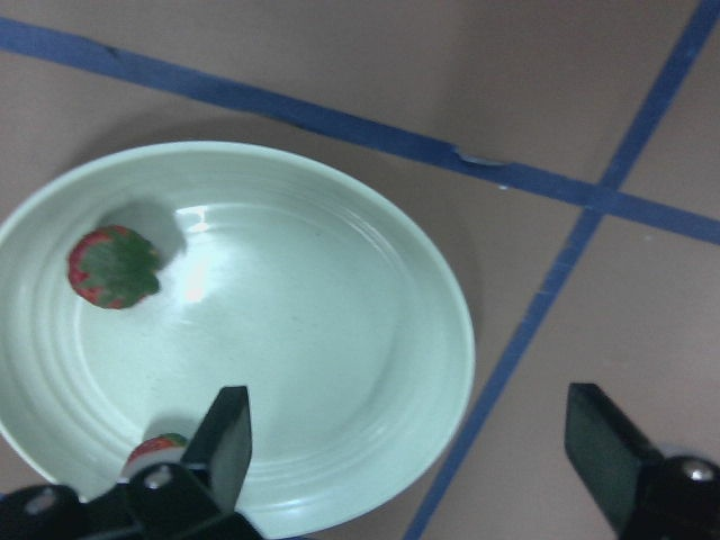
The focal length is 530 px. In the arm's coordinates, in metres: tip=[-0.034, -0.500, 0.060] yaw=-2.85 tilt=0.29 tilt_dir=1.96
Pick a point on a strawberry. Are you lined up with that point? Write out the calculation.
Strawberry: pixel (114, 263)
Where the gripper would land: (395, 292)
Offset right in the picture ≈ -0.101 m
Offset up in the picture ≈ 0.024 m
Picture right, in the arm's axes = (cos(yaw), sin(yaw)) = (cos(-2.85), sin(-2.85)) = (-0.958, -0.287)
Picture up, in the arm's axes = (-sin(yaw), cos(yaw)) = (0.287, -0.958)
Move = offset right * picture right + offset up * picture up = -0.101 * (-0.958, -0.287) + 0.024 * (0.287, -0.958) = (0.104, 0.006) m
Target = tip + move = (-0.034, -0.500) + (0.104, 0.006) = (0.070, -0.494) m
Distance to move = sqrt(0.104^2 + 0.006^2) = 0.104 m
Lined up (within 0.02 m)? 0.104 >= 0.02, so no
